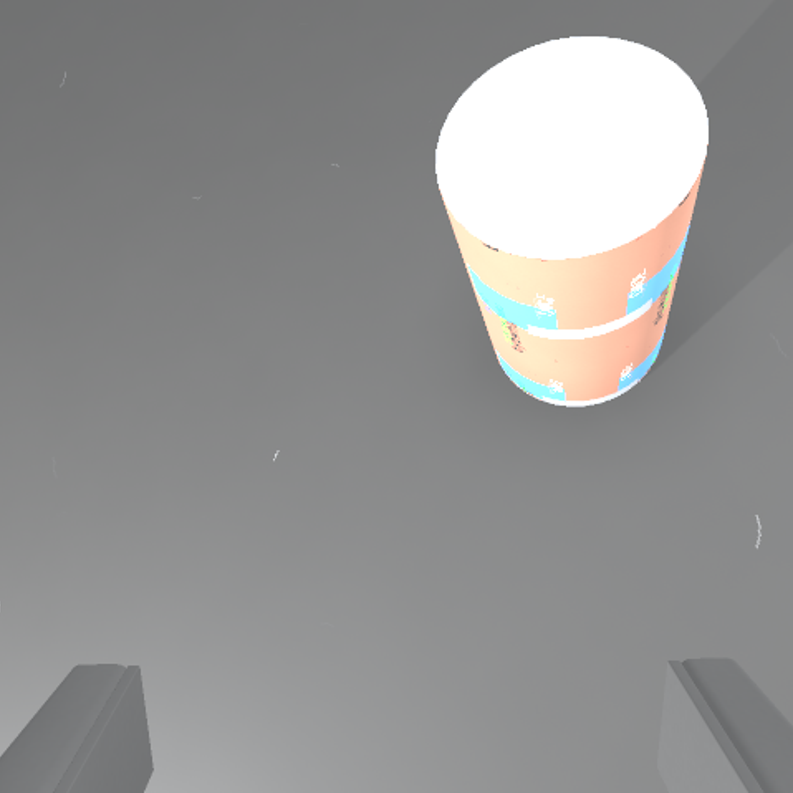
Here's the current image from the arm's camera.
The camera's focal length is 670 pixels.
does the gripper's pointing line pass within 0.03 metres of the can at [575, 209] No.
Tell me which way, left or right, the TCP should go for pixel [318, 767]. Left.
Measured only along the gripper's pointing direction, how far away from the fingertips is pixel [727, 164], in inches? 8.6 inches.
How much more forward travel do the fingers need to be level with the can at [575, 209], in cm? 8.5 centimetres.
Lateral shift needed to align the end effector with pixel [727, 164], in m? 0.138 metres right.
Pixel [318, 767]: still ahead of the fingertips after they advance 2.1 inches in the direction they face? Yes.
